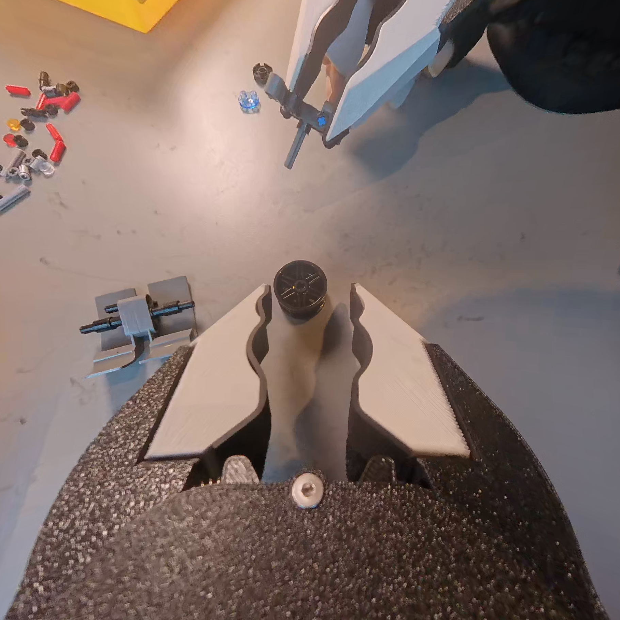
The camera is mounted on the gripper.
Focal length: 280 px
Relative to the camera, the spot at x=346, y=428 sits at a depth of 15 cm.
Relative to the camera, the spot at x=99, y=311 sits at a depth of 17 cm.
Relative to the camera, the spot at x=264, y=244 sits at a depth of 19 cm.
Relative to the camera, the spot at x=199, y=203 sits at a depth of 20 cm.
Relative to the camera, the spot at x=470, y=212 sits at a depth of 19 cm.
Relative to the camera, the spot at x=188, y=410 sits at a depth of 7 cm.
